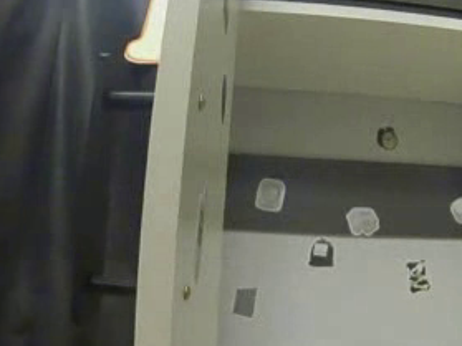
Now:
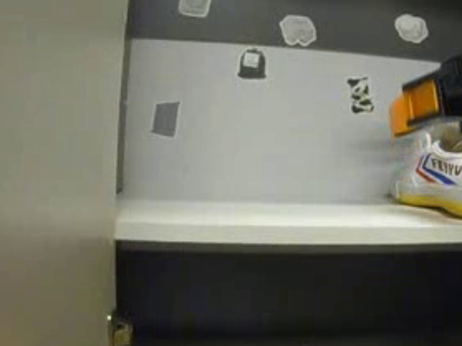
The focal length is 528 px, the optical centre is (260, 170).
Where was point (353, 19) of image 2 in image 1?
[412, 205]
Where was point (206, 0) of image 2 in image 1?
[279, 195]
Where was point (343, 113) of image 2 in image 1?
[402, 294]
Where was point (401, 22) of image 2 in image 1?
[456, 205]
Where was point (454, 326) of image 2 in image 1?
out of view
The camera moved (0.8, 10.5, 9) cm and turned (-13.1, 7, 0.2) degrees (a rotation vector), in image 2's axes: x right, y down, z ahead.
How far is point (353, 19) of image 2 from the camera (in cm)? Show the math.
In image 1: (412, 205)
Lens distortion: too large to triangulate
Depth ≈ 65.4 cm
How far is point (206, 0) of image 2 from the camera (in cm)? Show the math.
In image 1: (279, 195)
Lens distortion: too large to triangulate
Depth ≈ 61.3 cm
